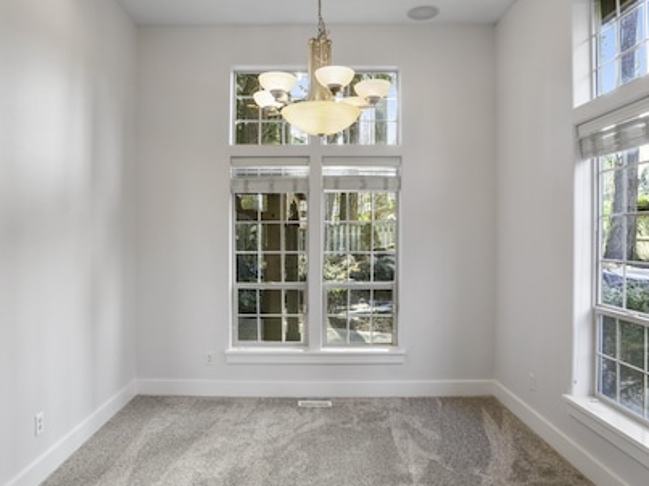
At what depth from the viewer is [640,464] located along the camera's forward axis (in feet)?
8.06

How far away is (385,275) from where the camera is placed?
440 cm

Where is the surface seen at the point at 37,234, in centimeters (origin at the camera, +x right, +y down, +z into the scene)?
(-161, -5, 272)

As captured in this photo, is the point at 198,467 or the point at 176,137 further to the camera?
the point at 176,137

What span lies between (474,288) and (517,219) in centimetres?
78

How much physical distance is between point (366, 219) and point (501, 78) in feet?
5.37

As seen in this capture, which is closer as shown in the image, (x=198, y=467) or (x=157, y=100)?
(x=198, y=467)

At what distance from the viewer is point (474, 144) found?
429 cm

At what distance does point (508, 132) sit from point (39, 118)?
11.0ft

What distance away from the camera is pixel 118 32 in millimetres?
3807

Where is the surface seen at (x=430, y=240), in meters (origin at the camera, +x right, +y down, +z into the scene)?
(0.92, -0.02, 4.31)

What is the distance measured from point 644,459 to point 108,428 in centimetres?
328

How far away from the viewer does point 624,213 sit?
275 centimetres

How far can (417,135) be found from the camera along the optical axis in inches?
169

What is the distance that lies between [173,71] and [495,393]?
392 cm

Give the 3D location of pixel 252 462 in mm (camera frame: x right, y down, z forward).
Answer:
(-447, 1345, 3025)

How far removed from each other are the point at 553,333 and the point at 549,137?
51.6 inches

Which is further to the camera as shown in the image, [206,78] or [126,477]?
[206,78]

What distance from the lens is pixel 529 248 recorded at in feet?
12.0

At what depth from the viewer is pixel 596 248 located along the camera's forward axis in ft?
9.89

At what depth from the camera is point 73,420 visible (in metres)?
3.15
